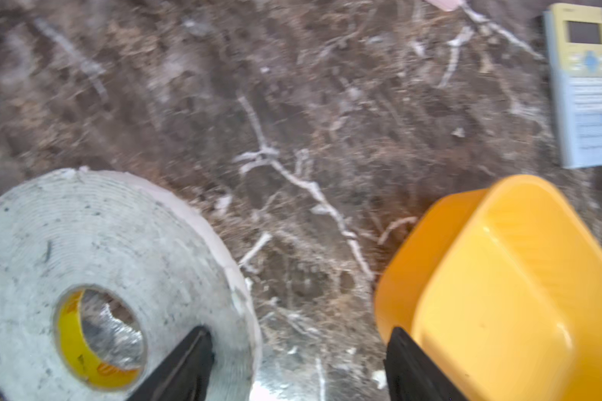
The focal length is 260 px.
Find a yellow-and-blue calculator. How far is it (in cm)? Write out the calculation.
Location: (590, 124)
Edge pixels: (575, 5), (595, 165)
Size in pixels = √((595 − 575)² + (165 − 5)²) = 161 px
Real size ≈ 16.2 cm
Depth = focal length × real size ÷ size in pixels = 260 × 16.2 ÷ 161 = 26.2 cm
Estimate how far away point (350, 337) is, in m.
0.20
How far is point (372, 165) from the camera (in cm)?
21.9
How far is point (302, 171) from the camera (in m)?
0.20
